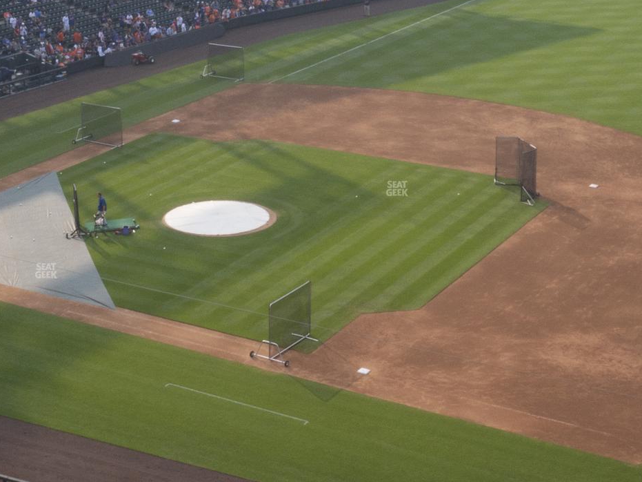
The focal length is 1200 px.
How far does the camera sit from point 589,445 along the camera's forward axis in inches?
1067

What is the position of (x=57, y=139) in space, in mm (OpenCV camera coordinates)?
(-10653, -4083, 47949)

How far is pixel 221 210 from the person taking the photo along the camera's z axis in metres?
40.3

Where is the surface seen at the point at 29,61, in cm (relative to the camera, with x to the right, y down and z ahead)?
(-1395, -859, 5666)

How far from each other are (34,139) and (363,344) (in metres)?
21.9

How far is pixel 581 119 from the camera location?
164 feet

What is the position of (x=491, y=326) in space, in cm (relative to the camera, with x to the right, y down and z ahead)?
(445, 225, 3238)

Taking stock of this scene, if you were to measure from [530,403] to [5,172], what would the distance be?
23627 mm

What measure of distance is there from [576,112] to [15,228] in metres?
24.2

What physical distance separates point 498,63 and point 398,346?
3038 centimetres

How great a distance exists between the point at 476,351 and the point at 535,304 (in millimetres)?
3249

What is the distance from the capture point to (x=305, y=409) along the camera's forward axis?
2839 cm

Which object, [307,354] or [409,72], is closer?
[307,354]

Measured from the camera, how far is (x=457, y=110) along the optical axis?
51824 millimetres

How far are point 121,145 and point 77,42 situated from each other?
598 inches

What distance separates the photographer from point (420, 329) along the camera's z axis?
3231cm

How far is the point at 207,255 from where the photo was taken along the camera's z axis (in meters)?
36.9

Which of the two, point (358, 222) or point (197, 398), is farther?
point (358, 222)

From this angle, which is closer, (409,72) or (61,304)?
(61,304)

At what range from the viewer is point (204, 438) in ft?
89.0

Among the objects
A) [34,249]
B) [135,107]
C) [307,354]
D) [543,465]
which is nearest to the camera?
[543,465]

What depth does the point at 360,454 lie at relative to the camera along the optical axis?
26.6 m

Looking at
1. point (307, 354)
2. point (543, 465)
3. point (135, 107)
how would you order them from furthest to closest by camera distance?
point (135, 107) → point (307, 354) → point (543, 465)
